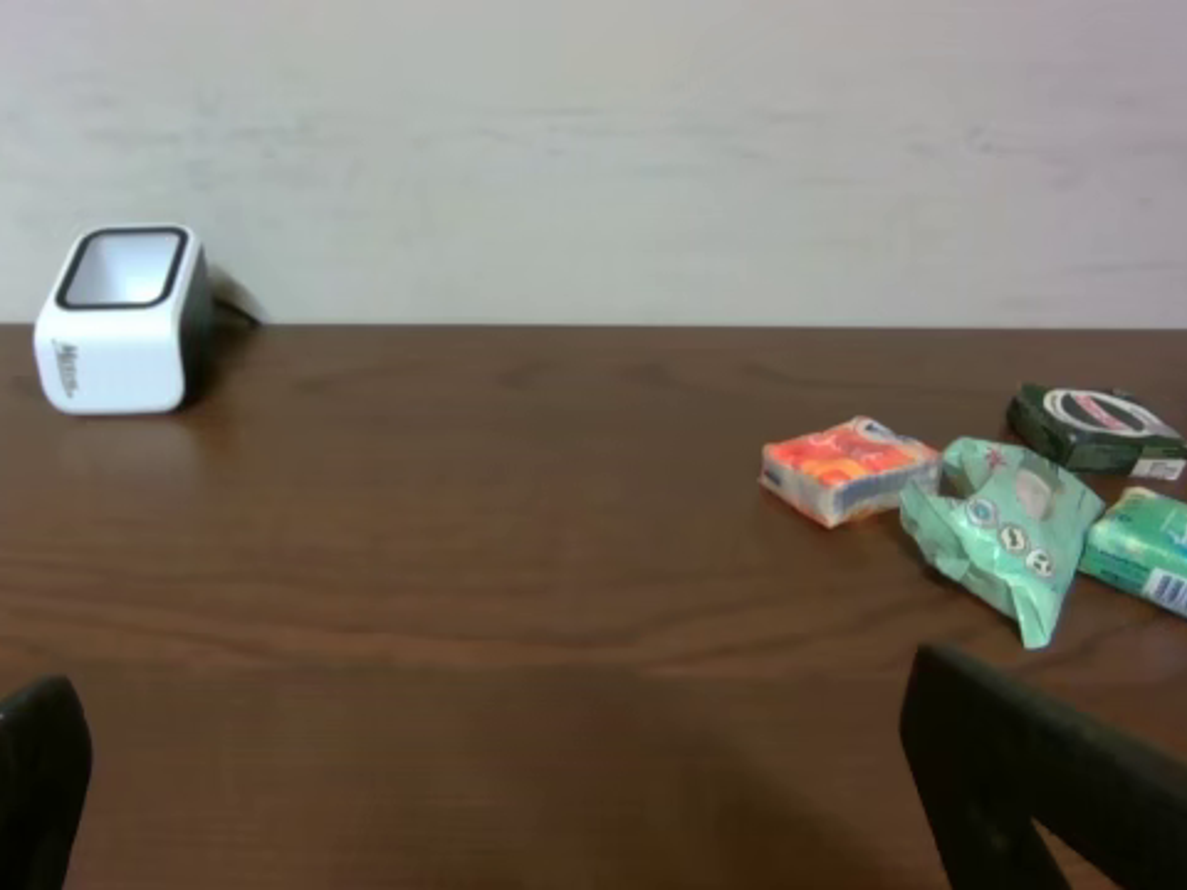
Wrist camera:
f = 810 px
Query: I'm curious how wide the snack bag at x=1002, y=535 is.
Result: About 0.078m across.
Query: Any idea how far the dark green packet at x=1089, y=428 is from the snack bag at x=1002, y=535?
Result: The distance is about 0.150m.
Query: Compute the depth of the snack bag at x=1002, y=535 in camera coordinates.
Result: It's about 0.340m away.
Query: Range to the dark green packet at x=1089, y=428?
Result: 0.432m from the camera.
